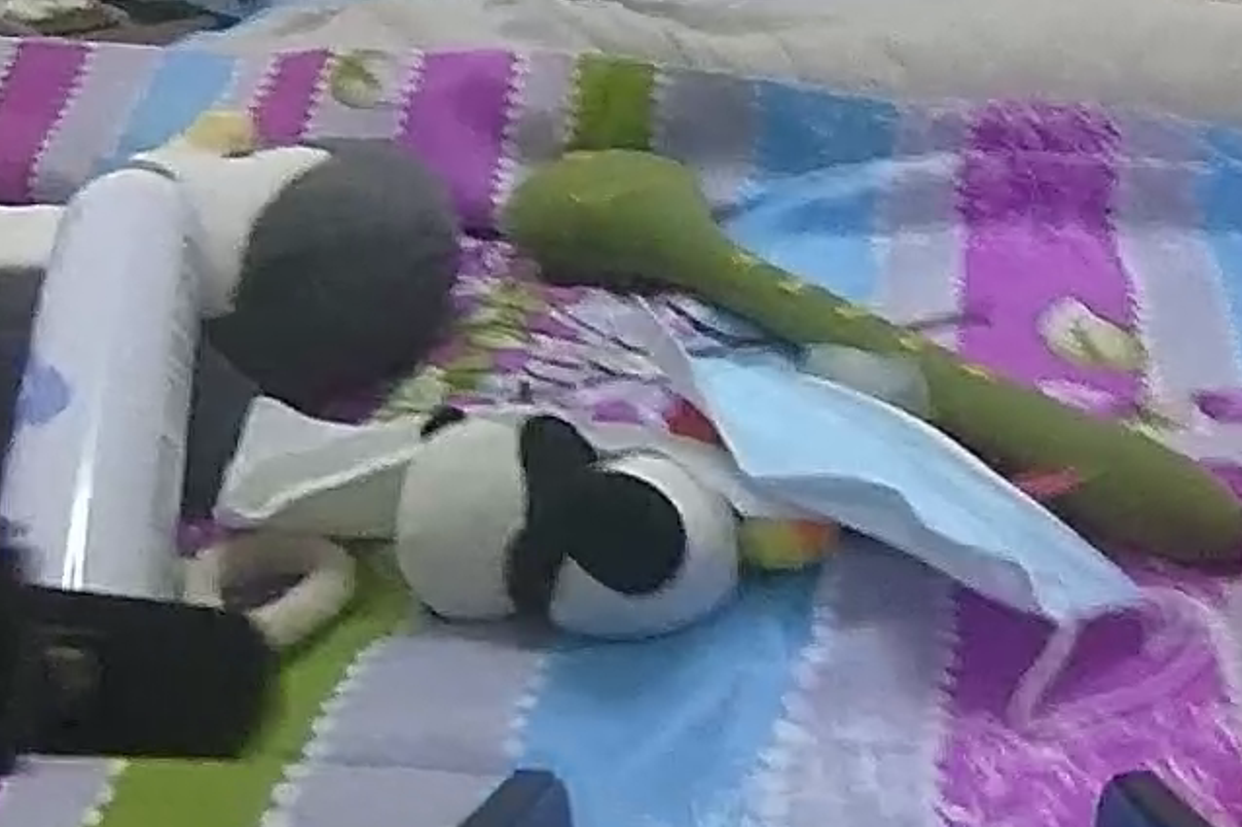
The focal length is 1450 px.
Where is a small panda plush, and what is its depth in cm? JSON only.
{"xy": [512, 512], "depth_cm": 40.9}
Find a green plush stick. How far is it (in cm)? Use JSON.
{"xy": [610, 215], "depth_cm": 68.1}
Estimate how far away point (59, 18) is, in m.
1.74
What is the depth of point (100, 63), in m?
0.84
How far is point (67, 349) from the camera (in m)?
0.43
